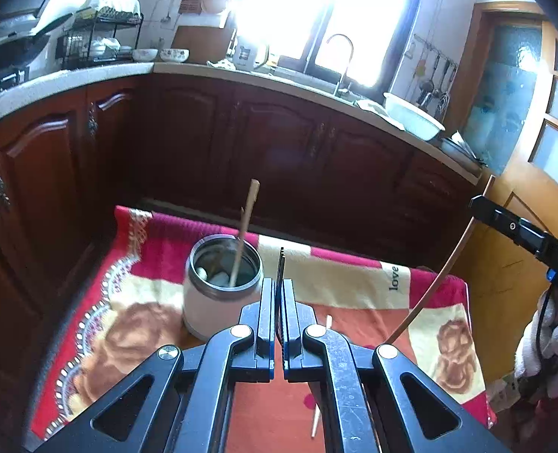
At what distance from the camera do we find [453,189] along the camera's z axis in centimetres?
95.8

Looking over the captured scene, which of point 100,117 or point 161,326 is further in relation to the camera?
point 100,117

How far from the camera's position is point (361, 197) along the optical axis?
41.92 inches

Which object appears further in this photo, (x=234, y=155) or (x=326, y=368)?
(x=234, y=155)

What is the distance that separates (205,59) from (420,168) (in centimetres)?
134.1

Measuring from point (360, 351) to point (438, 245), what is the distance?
145.5 cm

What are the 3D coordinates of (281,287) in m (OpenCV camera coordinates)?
(0.001, 0.031, 0.116)

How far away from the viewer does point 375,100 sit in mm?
1284

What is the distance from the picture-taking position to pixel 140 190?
1.082m

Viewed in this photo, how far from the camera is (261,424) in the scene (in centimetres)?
21.0

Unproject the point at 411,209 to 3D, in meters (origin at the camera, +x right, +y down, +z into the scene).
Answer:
(0.688, -0.092, 1.064)

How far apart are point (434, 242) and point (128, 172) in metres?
1.717

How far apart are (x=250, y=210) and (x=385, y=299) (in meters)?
0.327

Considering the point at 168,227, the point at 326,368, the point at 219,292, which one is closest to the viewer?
the point at 326,368

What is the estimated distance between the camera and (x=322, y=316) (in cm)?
36.8

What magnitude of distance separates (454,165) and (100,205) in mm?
1627

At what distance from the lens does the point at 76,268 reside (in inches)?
24.34

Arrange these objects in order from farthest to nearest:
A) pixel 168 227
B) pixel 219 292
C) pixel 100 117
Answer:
pixel 100 117 → pixel 168 227 → pixel 219 292

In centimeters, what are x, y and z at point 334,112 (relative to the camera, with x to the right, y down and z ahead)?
(22.3, -46.3, 83.9)

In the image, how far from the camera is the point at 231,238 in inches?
10.72

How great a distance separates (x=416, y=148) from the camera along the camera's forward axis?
0.874 m

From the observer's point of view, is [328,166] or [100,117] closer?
[100,117]

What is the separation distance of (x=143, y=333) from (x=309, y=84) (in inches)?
57.37
